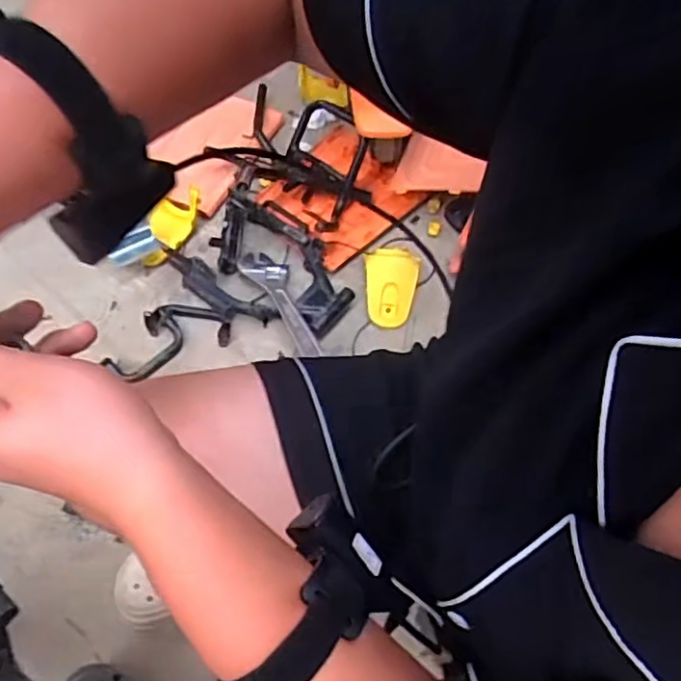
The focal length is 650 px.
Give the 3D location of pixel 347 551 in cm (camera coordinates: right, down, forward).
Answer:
(0.4, 11.9, 36.6)

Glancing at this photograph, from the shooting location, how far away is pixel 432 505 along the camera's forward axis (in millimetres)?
378

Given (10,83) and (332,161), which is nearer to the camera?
(10,83)

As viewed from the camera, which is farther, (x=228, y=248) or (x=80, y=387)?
(x=228, y=248)

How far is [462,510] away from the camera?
361 mm

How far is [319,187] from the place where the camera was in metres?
1.313

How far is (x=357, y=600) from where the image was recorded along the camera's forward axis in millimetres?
319

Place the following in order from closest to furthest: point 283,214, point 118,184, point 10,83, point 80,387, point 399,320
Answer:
point 10,83, point 80,387, point 118,184, point 399,320, point 283,214

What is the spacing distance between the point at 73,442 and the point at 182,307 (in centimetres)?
89.5

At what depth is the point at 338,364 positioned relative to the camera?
59.9 centimetres

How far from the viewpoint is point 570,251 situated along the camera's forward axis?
26.4cm

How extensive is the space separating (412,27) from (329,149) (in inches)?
44.60

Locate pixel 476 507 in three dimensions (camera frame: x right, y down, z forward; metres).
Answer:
(0.074, 0.091, 0.354)

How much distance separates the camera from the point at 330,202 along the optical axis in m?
1.330

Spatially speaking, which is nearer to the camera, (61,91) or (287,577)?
(61,91)

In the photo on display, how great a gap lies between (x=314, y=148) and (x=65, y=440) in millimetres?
1198

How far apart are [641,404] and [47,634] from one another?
894 mm

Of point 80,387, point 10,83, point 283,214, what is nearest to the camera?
point 10,83

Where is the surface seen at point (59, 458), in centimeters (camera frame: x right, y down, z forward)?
(-12.6, 5.3, 29.2)

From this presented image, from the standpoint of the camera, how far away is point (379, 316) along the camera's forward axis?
1.188 meters

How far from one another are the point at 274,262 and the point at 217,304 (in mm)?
142

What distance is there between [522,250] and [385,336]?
892 millimetres

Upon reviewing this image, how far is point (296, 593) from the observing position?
0.309m
